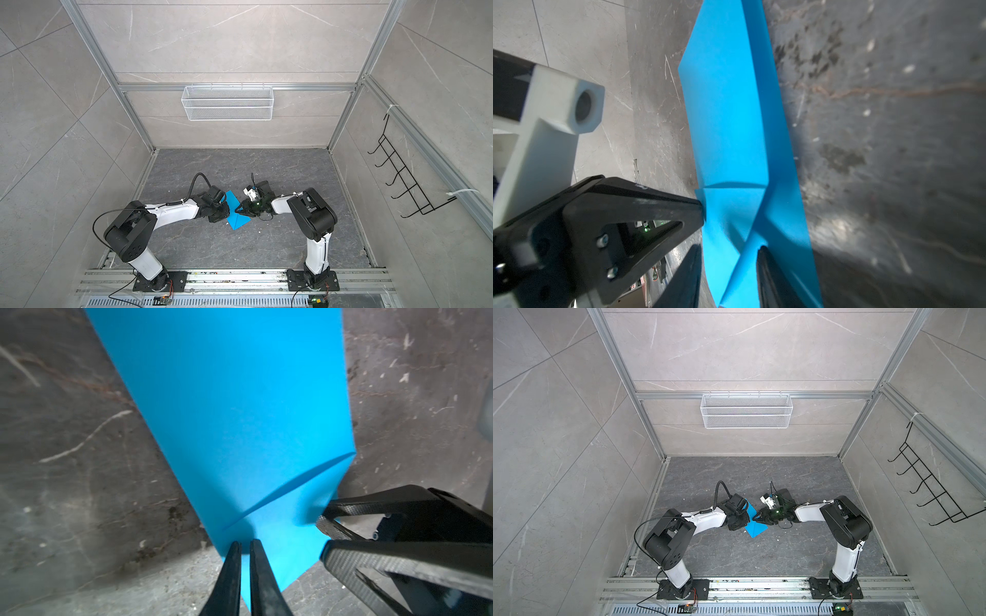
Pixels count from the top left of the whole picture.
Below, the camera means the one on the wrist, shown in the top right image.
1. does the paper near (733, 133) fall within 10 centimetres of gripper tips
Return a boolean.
True
